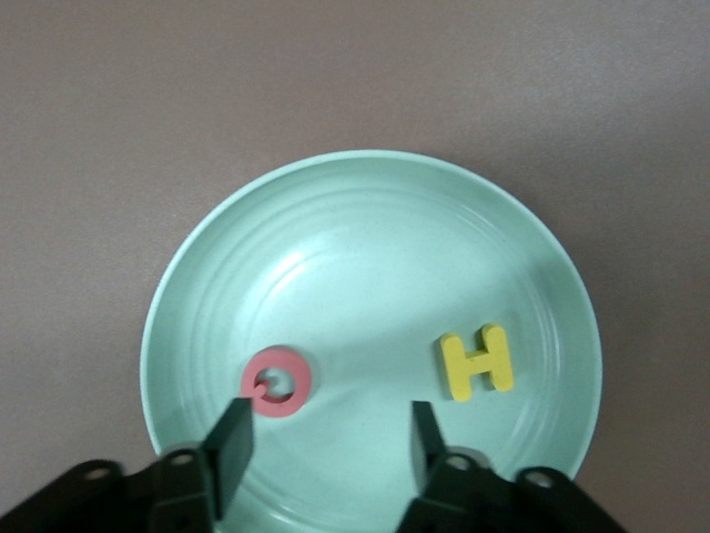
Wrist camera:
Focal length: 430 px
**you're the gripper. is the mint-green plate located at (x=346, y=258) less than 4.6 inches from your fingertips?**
yes

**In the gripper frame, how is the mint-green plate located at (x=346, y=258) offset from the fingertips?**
right 0.2 inches, up 2.6 inches, forward 1.7 inches

